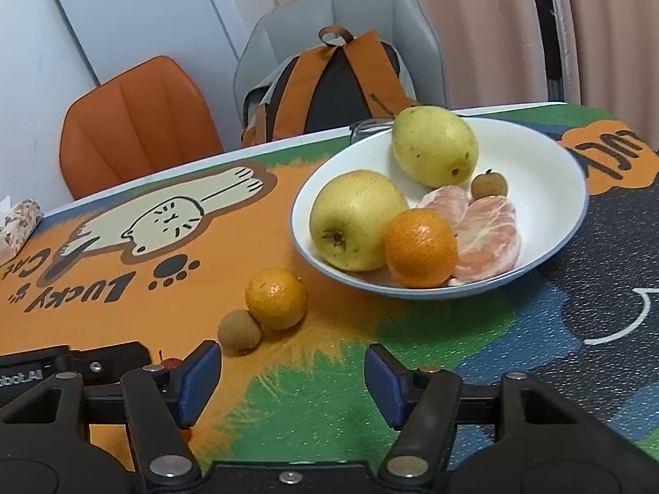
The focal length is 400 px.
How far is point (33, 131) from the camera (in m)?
0.940
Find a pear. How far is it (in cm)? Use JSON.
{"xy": [434, 147], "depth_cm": 26.8}
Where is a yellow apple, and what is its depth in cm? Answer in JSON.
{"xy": [357, 220], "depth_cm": 21.2}
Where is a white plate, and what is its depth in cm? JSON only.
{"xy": [549, 178], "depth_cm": 23.5}
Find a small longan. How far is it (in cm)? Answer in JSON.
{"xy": [489, 185], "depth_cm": 25.0}
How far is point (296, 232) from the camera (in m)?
0.264
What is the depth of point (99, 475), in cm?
5.0
